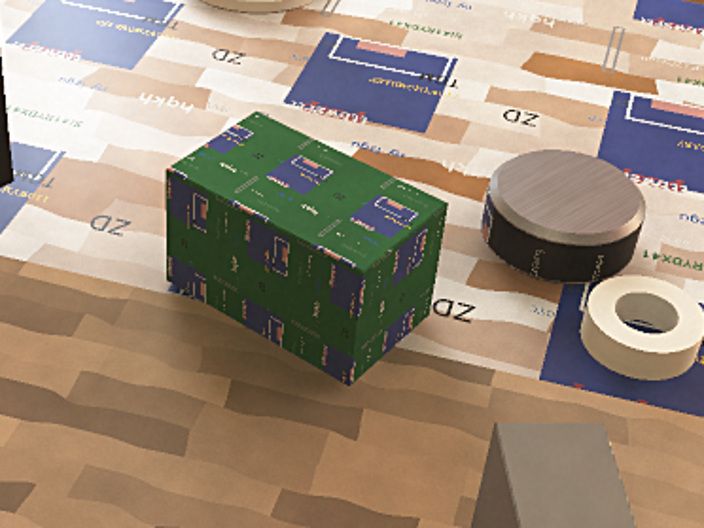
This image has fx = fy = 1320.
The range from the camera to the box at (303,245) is 62 cm.
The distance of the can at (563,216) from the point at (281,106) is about 21 cm.
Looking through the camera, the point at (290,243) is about 62 cm away.
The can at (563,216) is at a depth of 71 cm.
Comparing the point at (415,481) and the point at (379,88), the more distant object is the point at (379,88).
